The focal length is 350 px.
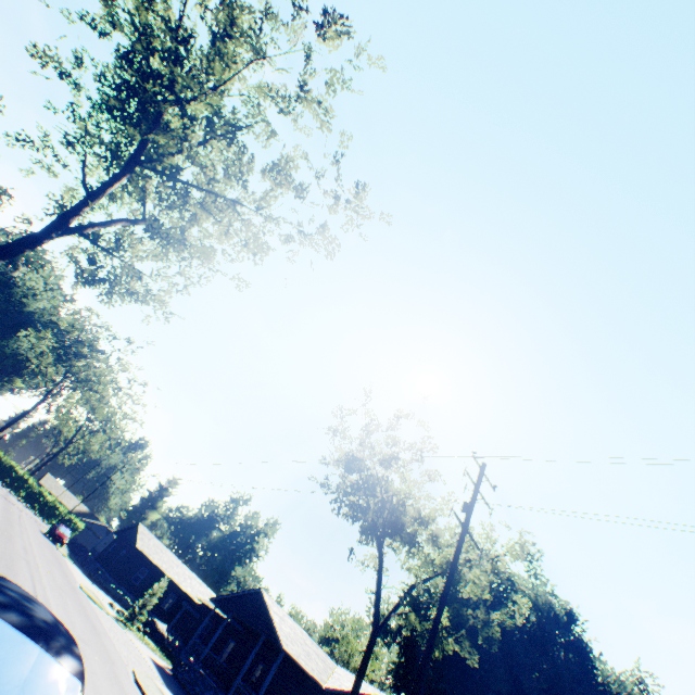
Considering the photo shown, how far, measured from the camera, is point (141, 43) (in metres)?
15.3

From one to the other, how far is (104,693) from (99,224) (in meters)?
17.7

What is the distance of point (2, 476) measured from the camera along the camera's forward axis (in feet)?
188

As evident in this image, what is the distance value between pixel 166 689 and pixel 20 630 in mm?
20485

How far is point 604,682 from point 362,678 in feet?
114

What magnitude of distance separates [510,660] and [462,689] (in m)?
6.43

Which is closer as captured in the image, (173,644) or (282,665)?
(282,665)

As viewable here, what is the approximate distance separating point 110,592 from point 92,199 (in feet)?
134

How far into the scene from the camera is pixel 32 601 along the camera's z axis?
161 inches

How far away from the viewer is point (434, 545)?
73.3 ft

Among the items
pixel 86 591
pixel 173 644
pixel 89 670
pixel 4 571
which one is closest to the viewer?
pixel 89 670

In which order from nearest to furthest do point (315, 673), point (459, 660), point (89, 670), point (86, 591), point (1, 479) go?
point (89, 670), point (315, 673), point (86, 591), point (459, 660), point (1, 479)

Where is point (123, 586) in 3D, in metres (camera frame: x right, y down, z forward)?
(-25.31, 27.02, 39.22)

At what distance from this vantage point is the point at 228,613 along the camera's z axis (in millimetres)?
28062

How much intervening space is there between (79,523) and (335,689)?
6234 centimetres

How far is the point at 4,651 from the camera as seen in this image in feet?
10.4

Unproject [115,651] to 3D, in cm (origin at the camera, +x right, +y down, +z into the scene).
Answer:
(-1081, 1415, 1620)

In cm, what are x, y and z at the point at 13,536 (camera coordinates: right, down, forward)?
(-2080, 1180, 2164)

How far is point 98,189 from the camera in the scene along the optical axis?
15102 millimetres

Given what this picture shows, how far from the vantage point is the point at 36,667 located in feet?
10.8

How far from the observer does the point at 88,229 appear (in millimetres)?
15766

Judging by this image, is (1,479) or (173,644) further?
(1,479)

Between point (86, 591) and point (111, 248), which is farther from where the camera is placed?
point (86, 591)
